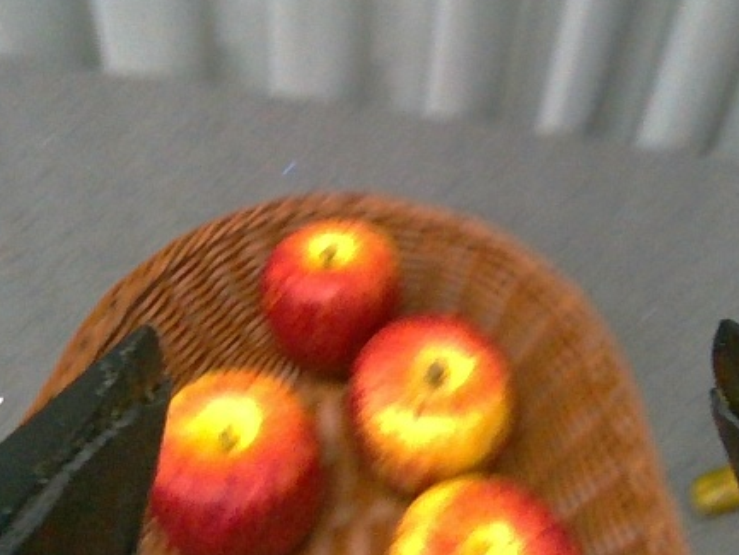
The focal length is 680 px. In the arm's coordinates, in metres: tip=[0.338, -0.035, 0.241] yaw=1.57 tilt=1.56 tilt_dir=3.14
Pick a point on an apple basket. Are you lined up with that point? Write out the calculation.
Apple basket: pixel (594, 403)
Where the gripper would land if lowered vertically: below the image
Offset right in the image ≈ 0.102 m
Offset up in the image ≈ 0.122 m
Image right, in the arm's axes = (cos(yaw), sin(yaw)) = (cos(1.57), sin(1.57)) = (0.001, 1.000)
Image up, in the arm's axes = (-sin(yaw), cos(yaw)) = (-1.000, 0.001)
Move = offset right × image right + offset up × image up = 0.102 × (0.001, 1.000) + 0.122 × (-1.000, 0.001) = (-0.122, 0.102) m
New position = tip + move = (0.338, -0.035) + (-0.122, 0.102) = (0.216, 0.067) m
Distance to move = √((-0.122)² + 0.102²) = 0.159 m
Lined up (within 0.02 m)? 0.159 ≥ 0.02, so no
